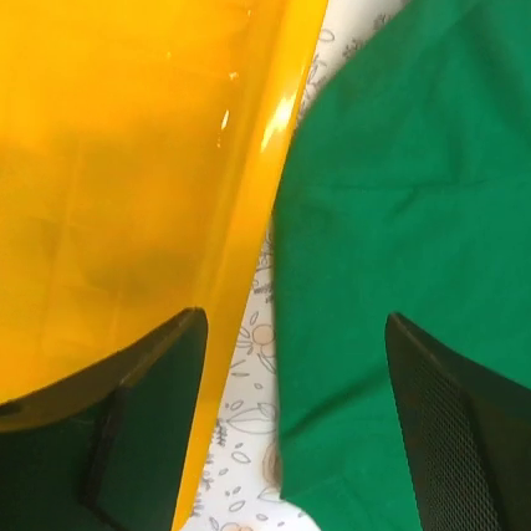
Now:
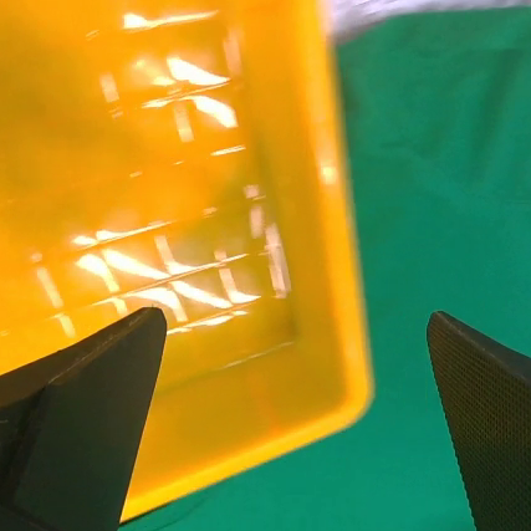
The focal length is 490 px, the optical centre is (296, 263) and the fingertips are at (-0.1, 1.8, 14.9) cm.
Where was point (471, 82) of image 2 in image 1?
[453, 71]
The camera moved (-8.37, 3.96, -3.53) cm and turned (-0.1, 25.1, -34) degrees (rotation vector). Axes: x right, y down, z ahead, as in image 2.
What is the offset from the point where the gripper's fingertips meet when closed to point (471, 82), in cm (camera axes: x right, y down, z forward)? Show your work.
Match in image 1: (453, 71)
Lens distortion: small
Corrected for the turn = (453, 71) rotated by (0.1, -25.1, 34) degrees = (319, 137)
Disparity in x = 319 - 471 = -152 px
Pixels from centre = 319 - 296 = 23 px
Depth = (focal length * move right - pixels from centre * move ahead) / disparity = (490 * (-8.37) - 23 * (-3.53)) / (-152) = (-4101.3 - (-81.19)) / (-152) = -4020.11 / (-152) = 26.4 cm
Right of the camera ≈ 9.6 cm
Down from the camera ≈ -9.8 cm
Offset = (right, down, depth) - fingertips = (9.6, -9.8, 26.4) - (-0.1, 1.8, 14.9) = (9.7, -11.6, 11.5) cm
Between the fingers? no
